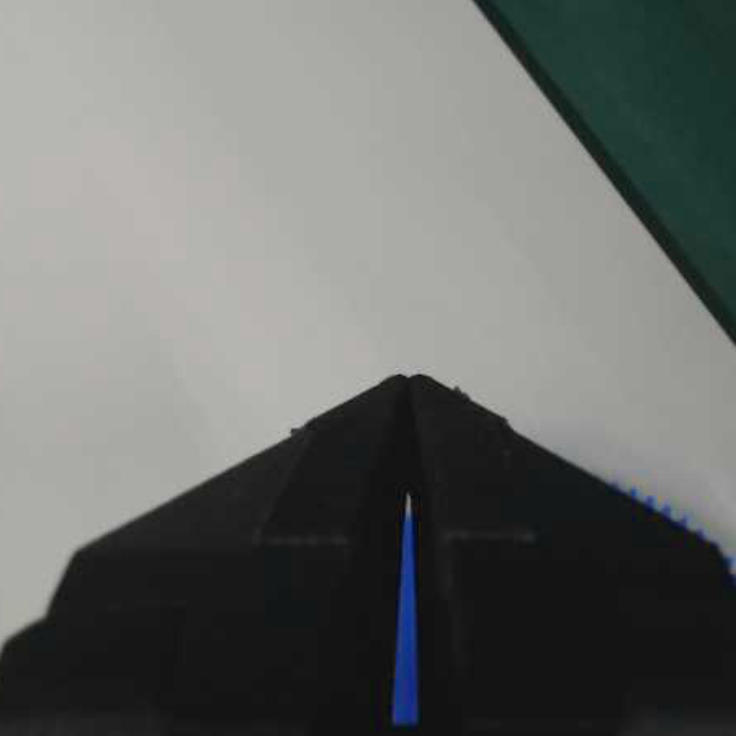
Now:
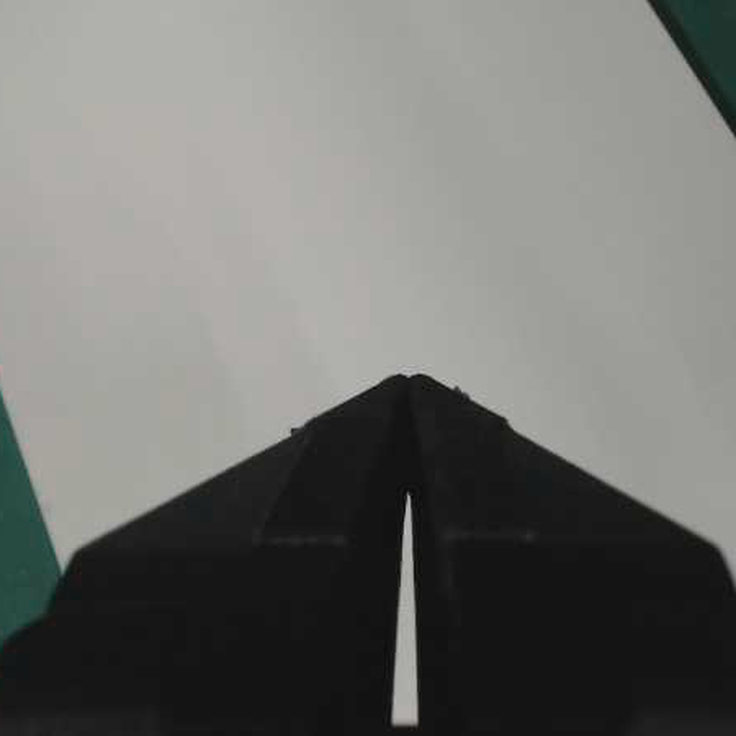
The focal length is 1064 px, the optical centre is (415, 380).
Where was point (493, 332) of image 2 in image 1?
[307, 264]
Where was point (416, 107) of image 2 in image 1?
[220, 63]
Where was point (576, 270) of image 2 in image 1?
[382, 199]
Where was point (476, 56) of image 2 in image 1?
[274, 11]
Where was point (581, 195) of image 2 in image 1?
[382, 129]
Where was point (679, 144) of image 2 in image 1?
[470, 74]
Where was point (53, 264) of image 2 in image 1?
out of view
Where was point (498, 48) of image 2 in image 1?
[294, 1]
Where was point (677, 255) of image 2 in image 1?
[475, 176]
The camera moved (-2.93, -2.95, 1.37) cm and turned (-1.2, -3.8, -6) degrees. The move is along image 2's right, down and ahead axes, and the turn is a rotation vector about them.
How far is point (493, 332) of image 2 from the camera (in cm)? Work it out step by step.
Same point in image 1: (307, 264)
Lens distortion: small
Without the rotation = (307, 264) rotated by (1.2, 3.8, 6) degrees = (391, 235)
Disparity in x = 391 - 493 = -102 px
Pixels from centre = 391 - 415 = -24 px
Depth = (focal length · move right - pixels from centre · move ahead) / disparity = (1064 · (-2.93) - (-24) · 1.37) / (-102) = (-3117.52 - (-32.88)) / (-102) = -3084.64 / (-102) = 30.2 cm
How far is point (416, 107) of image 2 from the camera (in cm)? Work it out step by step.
Same point in image 1: (220, 63)
Lens distortion: small
Without the rotation = (220, 63) rotated by (1.2, 3.8, 6) degrees = (326, 27)
Disparity in x = 326 - 416 = -90 px
Pixels from centre = 326 - 415 = -89 px
Depth = (focal length · move right - pixels from centre · move ahead) / disparity = (1064 · (-2.93) - (-89) · 1.37) / (-90) = (-3117.52 - (-121.93)) / (-90) = -2995.59 / (-90) = 33.3 cm
